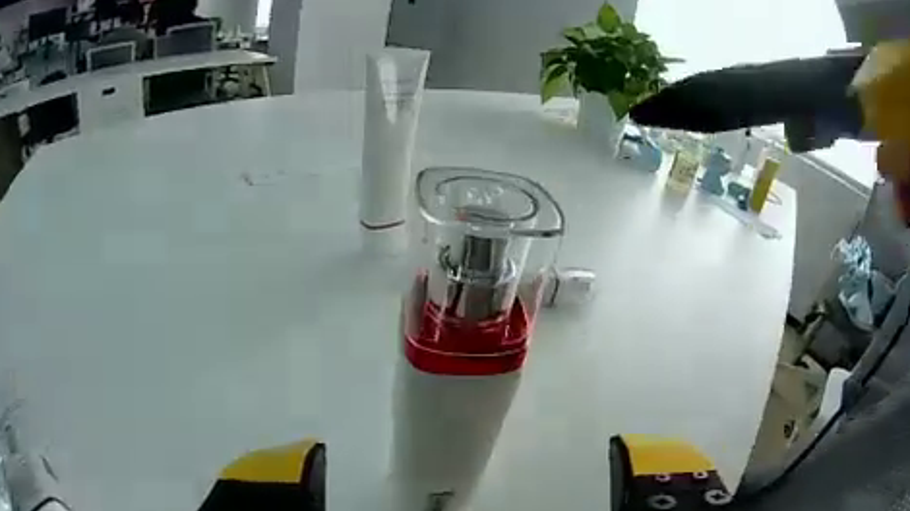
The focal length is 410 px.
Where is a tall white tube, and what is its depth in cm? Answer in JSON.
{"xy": [397, 68], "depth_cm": 29.3}
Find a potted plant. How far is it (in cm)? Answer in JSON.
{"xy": [608, 66], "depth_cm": 91.4}
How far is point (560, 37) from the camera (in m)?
2.41
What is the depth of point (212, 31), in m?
2.42
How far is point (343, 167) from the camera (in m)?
0.56
